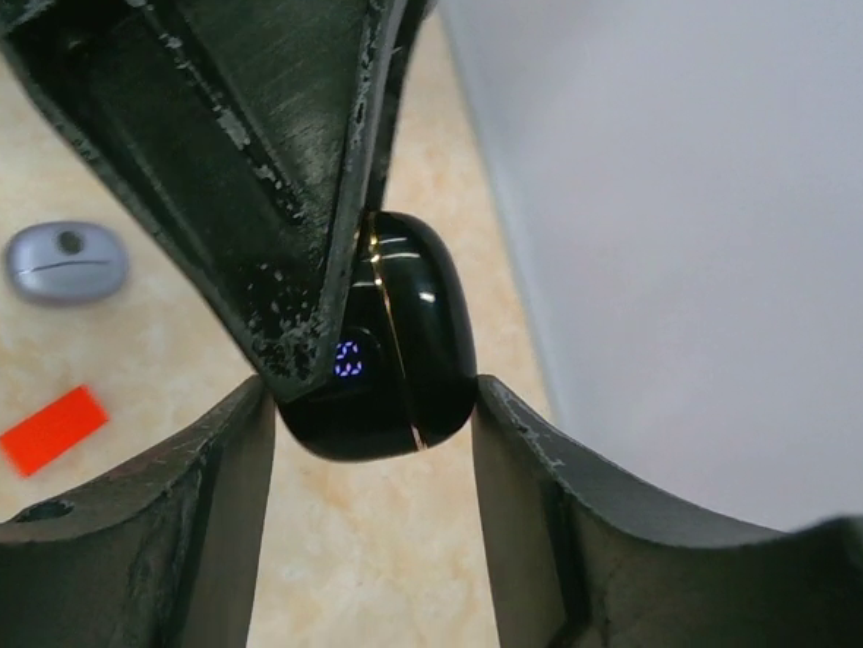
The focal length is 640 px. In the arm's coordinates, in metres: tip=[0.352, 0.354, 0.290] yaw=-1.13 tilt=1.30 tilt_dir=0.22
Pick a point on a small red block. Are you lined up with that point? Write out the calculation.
Small red block: at (40, 439)
Spot straight below the gripper: (374, 388)
Gap right in the image: about -0.021 m
Gap up in the image: about 0.014 m (as if seen from straight overhead; perspective puts the point's pixel below the landing spot)
Image right, in the arm's axes = (cos(yaw), sin(yaw)) = (cos(-1.13), sin(-1.13)) = (0.427, -0.904)
Image up, in the arm's axes = (-sin(yaw), cos(yaw)) = (0.904, 0.427)
Move = gap right * image right + gap up * image up = -0.021 * (0.427, -0.904) + 0.014 * (0.904, 0.427) = (0.004, 0.025) m
Goal = tip + move = (0.352, 0.354) + (0.004, 0.025) = (0.356, 0.379) m
Distance to move = sqrt(0.004^2 + 0.025^2) = 0.025 m
Lined up (within 0.02 m)? 0.025 >= 0.02, so no
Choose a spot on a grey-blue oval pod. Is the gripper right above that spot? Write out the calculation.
Grey-blue oval pod: at (65, 256)
Spot straight below the gripper: (374, 388)
Gap right in the image: about -0.029 m
Gap up in the image: about 0.109 m
Image right, in the arm's axes = (cos(yaw), sin(yaw)) = (cos(-1.13), sin(-1.13)) = (0.427, -0.904)
Image up, in the arm's axes = (-sin(yaw), cos(yaw)) = (0.904, 0.427)
Move = gap right * image right + gap up * image up = -0.029 * (0.427, -0.904) + 0.109 * (0.904, 0.427) = (0.086, 0.073) m
Goal = tip + move = (0.352, 0.354) + (0.086, 0.073) = (0.438, 0.427) m
Distance to move = sqrt(0.086^2 + 0.073^2) = 0.113 m
Lined up (within 0.02 m)? 0.113 >= 0.02, so no
